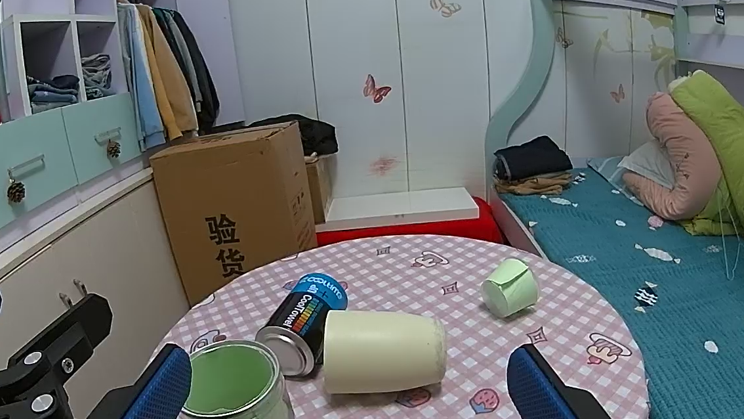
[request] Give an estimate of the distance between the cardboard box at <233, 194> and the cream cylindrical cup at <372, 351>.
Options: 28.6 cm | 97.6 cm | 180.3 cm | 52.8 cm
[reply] 97.6 cm
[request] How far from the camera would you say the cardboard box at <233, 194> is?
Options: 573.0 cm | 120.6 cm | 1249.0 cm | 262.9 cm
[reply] 120.6 cm
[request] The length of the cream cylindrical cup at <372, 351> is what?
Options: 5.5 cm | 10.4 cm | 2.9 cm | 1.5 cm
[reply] 10.4 cm
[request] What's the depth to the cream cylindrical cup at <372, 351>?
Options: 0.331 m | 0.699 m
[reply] 0.331 m
